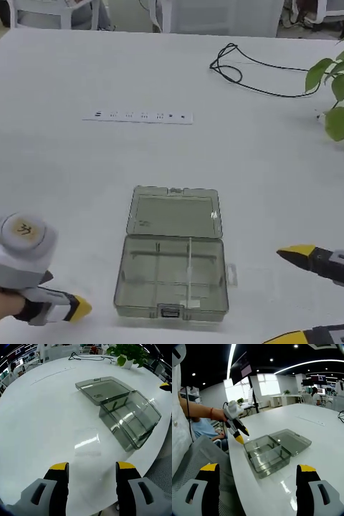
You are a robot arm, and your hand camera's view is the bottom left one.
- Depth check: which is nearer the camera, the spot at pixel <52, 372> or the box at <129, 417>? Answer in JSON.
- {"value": "box at <129, 417>"}
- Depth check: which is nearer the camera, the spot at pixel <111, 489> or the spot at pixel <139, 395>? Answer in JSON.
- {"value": "spot at pixel <111, 489>"}
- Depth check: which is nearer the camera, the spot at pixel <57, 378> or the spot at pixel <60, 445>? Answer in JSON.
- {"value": "spot at pixel <60, 445>"}
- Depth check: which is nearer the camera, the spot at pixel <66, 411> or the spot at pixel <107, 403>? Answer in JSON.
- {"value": "spot at pixel <107, 403>"}
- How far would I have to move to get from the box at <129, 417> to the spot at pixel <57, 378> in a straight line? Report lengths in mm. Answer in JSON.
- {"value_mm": 348}
